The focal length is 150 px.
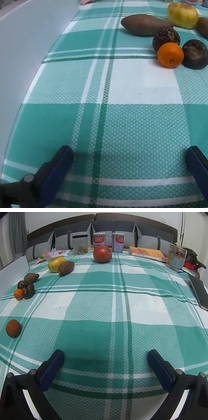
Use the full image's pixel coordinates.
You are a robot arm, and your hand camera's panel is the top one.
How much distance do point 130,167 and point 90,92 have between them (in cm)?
8.9

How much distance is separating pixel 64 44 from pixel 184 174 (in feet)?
0.840

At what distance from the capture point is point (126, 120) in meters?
0.130

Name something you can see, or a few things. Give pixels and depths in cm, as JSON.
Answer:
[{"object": "bright orange", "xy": [170, 55], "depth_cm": 14.9}, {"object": "yellow pear", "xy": [182, 12], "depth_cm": 20.7}, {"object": "long brown fruit", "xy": [145, 25], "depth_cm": 20.2}, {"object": "smaller brown fruit", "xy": [207, 27], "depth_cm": 19.2}, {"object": "green checked tablecloth", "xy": [142, 93], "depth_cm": 14.7}]

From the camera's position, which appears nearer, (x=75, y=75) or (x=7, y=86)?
(x=7, y=86)

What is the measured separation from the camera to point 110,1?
16.11 inches

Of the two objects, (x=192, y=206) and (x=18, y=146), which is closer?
(x=192, y=206)

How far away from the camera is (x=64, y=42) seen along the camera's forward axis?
245mm

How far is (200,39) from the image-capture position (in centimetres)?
20.8

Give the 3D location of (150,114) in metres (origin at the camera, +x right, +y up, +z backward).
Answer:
(0.043, -0.010, -0.130)

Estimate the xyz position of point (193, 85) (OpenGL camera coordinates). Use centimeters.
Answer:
(10.2, 2.3, -14.4)

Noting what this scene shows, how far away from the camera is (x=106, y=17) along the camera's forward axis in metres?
0.301

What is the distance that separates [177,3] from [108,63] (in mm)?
204

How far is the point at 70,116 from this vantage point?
142 mm

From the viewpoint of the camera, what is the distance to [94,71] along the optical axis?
0.586 feet

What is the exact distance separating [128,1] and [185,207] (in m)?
0.528

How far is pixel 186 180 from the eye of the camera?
0.088 m

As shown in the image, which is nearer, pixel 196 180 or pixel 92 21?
pixel 196 180
